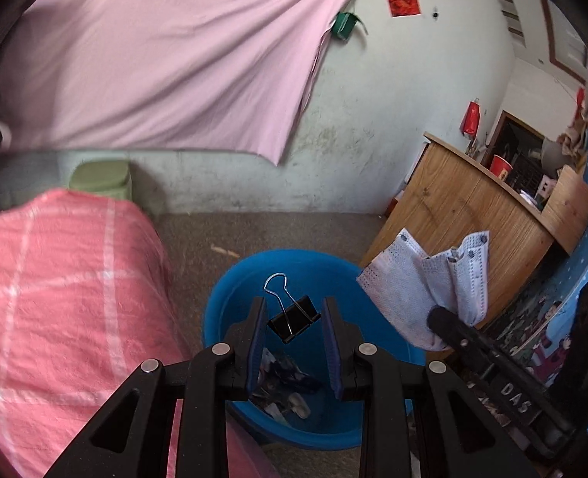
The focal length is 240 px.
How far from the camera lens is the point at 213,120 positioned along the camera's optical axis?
0.80m

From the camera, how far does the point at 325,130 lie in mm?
1140

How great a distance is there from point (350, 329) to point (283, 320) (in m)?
0.03

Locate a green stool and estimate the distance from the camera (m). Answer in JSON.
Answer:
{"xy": [101, 178], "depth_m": 0.552}

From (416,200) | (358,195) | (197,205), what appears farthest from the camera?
(358,195)

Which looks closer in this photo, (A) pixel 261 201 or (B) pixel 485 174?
(B) pixel 485 174

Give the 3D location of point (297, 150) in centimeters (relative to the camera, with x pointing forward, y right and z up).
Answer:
(114.6, 1.8, 44.6)

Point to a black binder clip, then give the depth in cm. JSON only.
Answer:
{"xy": [292, 317], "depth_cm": 10.9}

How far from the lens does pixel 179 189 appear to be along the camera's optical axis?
960mm

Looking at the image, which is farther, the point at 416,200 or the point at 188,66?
the point at 188,66

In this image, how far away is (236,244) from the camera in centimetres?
100.7

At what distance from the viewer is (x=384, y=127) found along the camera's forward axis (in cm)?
130.8

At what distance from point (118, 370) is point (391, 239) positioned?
0.63m

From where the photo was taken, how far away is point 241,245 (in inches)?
40.09

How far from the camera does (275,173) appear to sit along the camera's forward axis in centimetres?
117.2

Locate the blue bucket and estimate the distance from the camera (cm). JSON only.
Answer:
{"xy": [234, 292], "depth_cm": 26.1}

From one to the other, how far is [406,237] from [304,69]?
3.011ft

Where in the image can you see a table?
(58, 292)

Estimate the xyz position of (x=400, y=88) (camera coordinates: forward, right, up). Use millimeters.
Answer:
(1147, 658, 933)

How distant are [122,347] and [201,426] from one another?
0.343ft

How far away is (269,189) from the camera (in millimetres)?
1220
